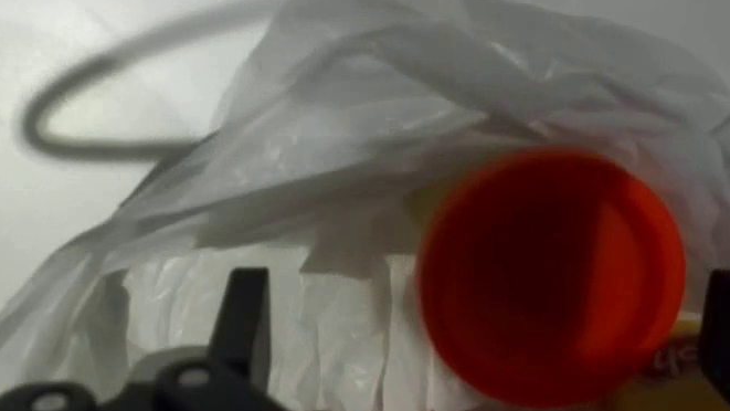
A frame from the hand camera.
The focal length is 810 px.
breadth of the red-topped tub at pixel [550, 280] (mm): 52
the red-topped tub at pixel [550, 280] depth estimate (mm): 160
